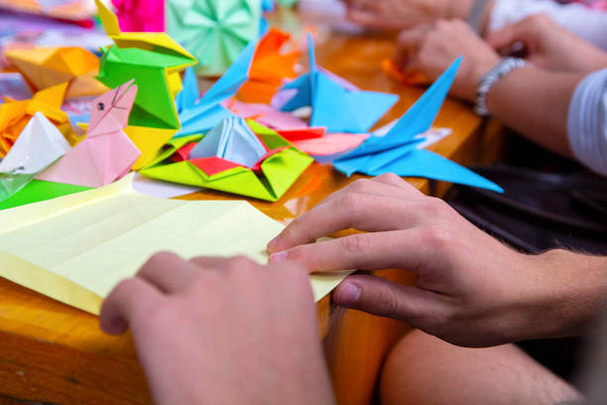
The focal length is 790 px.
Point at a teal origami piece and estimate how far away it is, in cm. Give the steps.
Position in the image: (409, 141)
Endpoints: (337, 169), (446, 95)
Span in the image = √((446 - 337)² + (169 - 95)²) = 132 px
True span ≈ 11.0 cm
Depth = focal length · true span / span in the image = 790 · 11.0 / 132 = 65.8 cm
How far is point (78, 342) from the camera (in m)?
0.473
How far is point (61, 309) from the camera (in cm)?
49.3
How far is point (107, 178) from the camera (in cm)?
58.2
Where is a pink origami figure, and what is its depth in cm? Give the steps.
Position in the image: (100, 144)
Endpoints: (75, 184), (136, 85)
Span in the image = √((136 - 75)² + (184 - 85)²) = 116 px
True span ≈ 8.5 cm
Depth = focal length · true span / span in the image = 790 · 8.5 / 116 = 57.9 cm
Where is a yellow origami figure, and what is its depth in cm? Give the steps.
Position in the image: (59, 68)
Endpoints: (4, 54), (108, 88)
Span in the image = √((108 - 4)² + (88 - 54)²) = 109 px
True span ≈ 9.6 cm
Depth = focal length · true span / span in the image = 790 · 9.6 / 109 = 69.6 cm
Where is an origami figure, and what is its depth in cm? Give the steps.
Position in the image: (238, 170)
Endpoints: (139, 172), (311, 162)
Span in the image = √((311 - 139)² + (172 - 162)²) = 172 px
True span ≈ 13.4 cm
Depth = focal length · true span / span in the image = 790 · 13.4 / 172 = 61.5 cm
